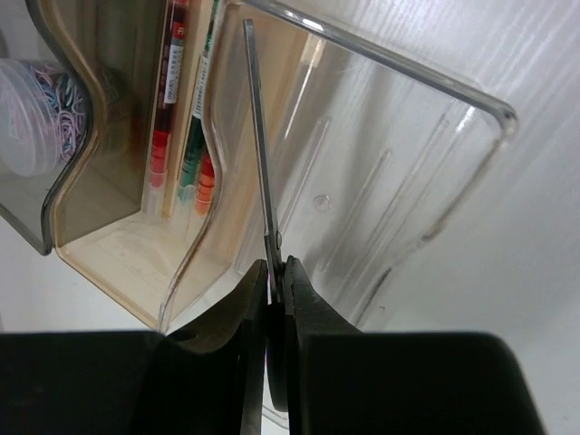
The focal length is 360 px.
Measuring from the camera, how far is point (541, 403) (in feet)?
0.556

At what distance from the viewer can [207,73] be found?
179 mm

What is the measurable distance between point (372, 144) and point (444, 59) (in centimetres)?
4.3

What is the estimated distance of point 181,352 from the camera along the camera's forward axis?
1.60 inches

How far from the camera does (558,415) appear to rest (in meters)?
0.168

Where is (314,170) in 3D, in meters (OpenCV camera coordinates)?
(0.011, -0.024, 0.176)

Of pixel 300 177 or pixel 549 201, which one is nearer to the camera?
pixel 549 201

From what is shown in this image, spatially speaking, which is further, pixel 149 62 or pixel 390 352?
pixel 149 62

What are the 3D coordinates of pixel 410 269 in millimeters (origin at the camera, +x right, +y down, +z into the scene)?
(57, 24, 174)

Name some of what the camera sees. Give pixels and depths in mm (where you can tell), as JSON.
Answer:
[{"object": "scissors", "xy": [261, 154]}, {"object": "smoky-brown organiser", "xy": [426, 181], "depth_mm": 154}, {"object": "red-and-white pen", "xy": [169, 91], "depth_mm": 191}]

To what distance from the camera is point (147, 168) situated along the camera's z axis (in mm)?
218

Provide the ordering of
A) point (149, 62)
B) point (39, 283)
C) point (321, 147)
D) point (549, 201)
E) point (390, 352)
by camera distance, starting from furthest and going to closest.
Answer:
1. point (39, 283)
2. point (149, 62)
3. point (321, 147)
4. point (549, 201)
5. point (390, 352)

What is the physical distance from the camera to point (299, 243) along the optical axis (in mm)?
197

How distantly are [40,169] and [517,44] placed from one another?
0.223 metres

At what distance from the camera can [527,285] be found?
15.2cm

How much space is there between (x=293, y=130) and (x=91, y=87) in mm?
95

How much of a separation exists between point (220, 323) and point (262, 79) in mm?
126

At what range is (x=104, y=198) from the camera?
21.3 cm
